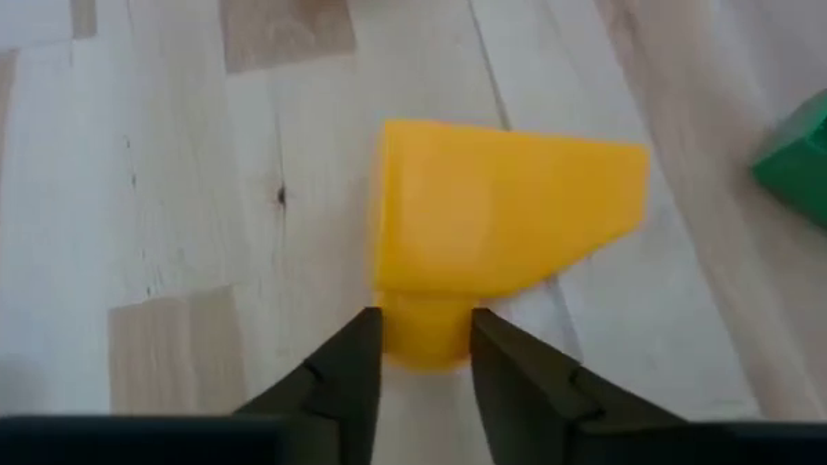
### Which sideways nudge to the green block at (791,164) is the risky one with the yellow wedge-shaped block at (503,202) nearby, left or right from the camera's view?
Left

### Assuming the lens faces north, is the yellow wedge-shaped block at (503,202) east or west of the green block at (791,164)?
West

